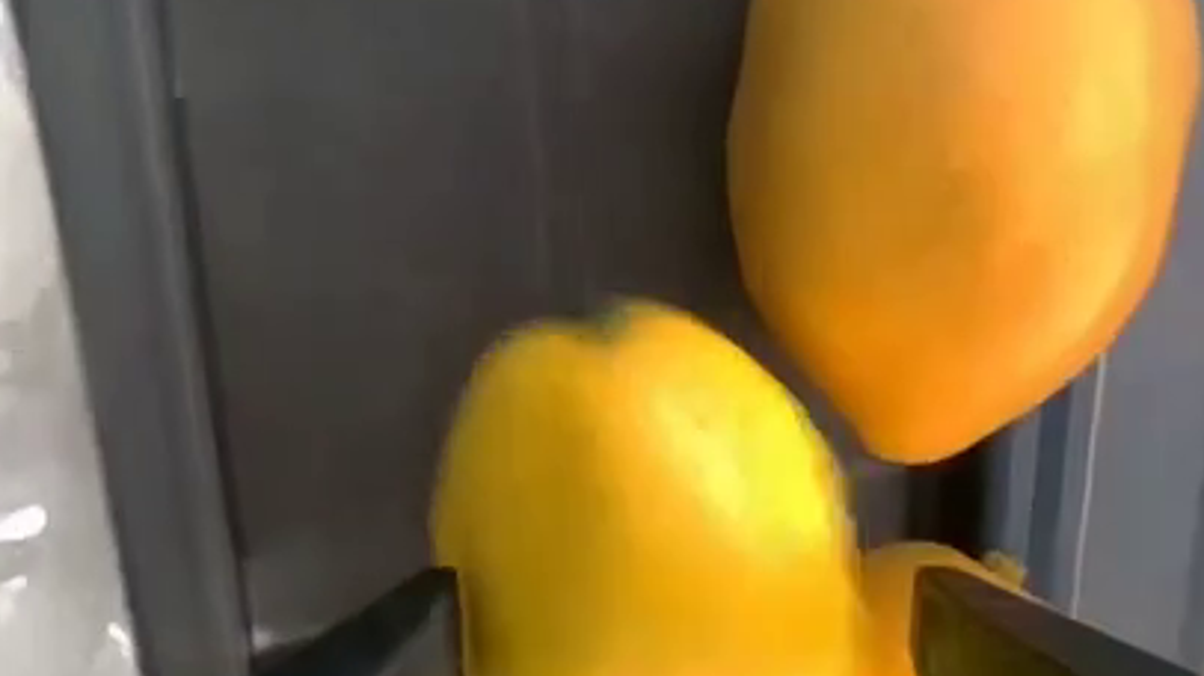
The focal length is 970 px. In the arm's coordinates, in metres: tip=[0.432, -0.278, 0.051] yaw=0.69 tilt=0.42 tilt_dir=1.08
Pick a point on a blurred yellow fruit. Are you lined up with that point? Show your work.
Blurred yellow fruit: at (642, 576)
Where the gripper would land: (704, 607)
Error right in the picture ≈ -0.009 m
Error up in the picture ≈ 0.006 m
Picture right, in the arm's axes = (cos(yaw), sin(yaw)) = (cos(0.69), sin(0.69)) = (0.771, 0.637)
Picture up, in the arm's axes = (-sin(yaw), cos(yaw)) = (-0.637, 0.771)
Move = error right × picture right + error up × picture up = -0.009 × (0.771, 0.637) + 0.006 × (-0.637, 0.771) = (-0.011, -0.001) m
Target = tip + move = (0.432, -0.278) + (-0.011, -0.001) = (0.421, -0.279) m
Distance to move = √((-0.011)² + (-0.001)²) = 0.011 m
Lined up (within 0.02 m)? 0.011 < 0.02, so yes
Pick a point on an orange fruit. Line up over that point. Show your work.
Orange fruit: at (968, 179)
Where the gripper would land: (704, 607)
Error right in the picture ≈ 0.027 m
Error up in the picture ≈ 0.047 m
Picture right, in the arm's axes = (cos(yaw), sin(yaw)) = (cos(0.69), sin(0.69)) = (0.771, 0.637)
Picture up, in the arm's axes = (-sin(yaw), cos(yaw)) = (-0.637, 0.771)
Move = error right × picture right + error up × picture up = 0.027 × (0.771, 0.637) + 0.047 × (-0.637, 0.771) = (-0.009, 0.053) m
Target = tip + move = (0.432, -0.278) + (-0.009, 0.053) = (0.423, -0.225) m
Distance to move = √((-0.009)² + 0.053²) = 0.054 m
Lined up to begin with (within 0.02 m)? 0.054 ≥ 0.02, so no
